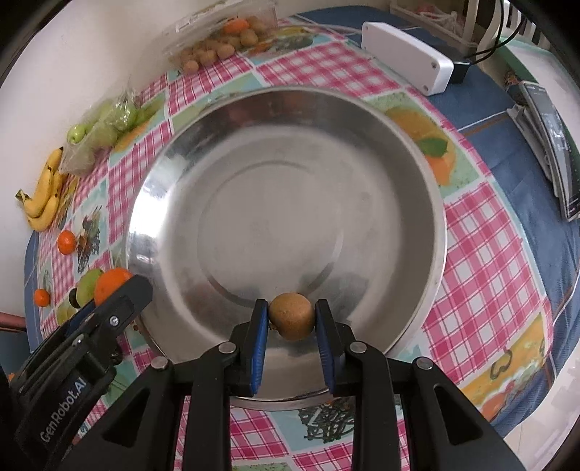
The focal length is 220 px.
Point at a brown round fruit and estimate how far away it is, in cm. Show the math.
Position in the image: (290, 313)
Edges: (277, 296), (308, 335)
Apparent size = sqrt((308 - 277)^2 + (335 - 296)^2) = 50 px
Real size ≈ 2.6 cm
Depth = focal length * real size / apparent size = 220 * 2.6 / 50 = 11.4 cm
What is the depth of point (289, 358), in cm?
13.4
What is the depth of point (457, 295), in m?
0.12
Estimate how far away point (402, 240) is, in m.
0.13
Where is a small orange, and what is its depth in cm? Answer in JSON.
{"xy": [109, 282], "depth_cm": 10.1}
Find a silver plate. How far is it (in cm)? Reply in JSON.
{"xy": [286, 188], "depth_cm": 16.4}
